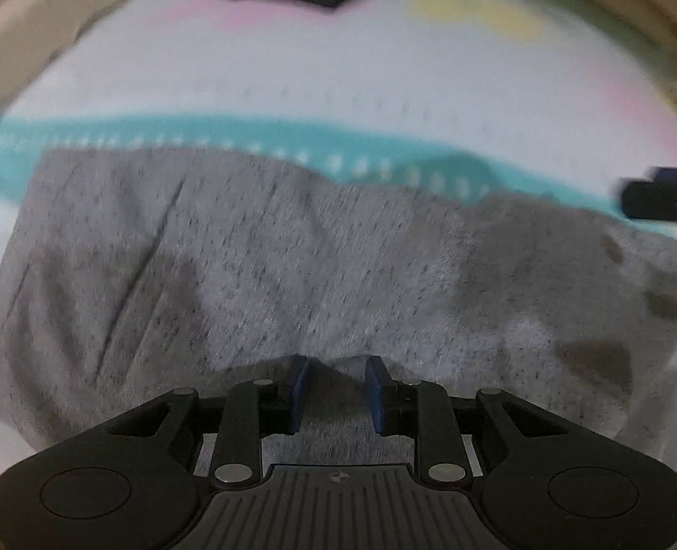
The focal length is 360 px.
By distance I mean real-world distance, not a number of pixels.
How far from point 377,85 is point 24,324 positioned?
1.115 ft

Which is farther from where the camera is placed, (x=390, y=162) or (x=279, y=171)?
(x=390, y=162)

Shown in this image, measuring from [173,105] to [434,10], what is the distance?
16.45 inches

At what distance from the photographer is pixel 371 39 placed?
0.36 m

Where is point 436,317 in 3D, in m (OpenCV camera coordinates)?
(0.047, 0.020, 0.171)

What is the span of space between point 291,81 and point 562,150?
0.27 metres

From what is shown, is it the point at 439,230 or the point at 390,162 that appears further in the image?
the point at 390,162

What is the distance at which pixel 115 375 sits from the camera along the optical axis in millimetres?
151

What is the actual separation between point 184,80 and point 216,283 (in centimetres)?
25.0

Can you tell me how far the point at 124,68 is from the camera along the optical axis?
0.32m

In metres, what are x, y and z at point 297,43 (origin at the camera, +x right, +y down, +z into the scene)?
(-0.045, -0.256, 0.344)

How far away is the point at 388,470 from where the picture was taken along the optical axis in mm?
63

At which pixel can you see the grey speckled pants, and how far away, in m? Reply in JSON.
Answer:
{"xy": [323, 270], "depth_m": 0.178}

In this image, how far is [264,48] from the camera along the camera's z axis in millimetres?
335

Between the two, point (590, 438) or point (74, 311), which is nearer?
point (590, 438)

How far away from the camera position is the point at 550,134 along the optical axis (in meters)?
0.31

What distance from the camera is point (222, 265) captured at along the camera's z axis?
0.577 ft

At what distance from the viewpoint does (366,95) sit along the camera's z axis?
0.30m
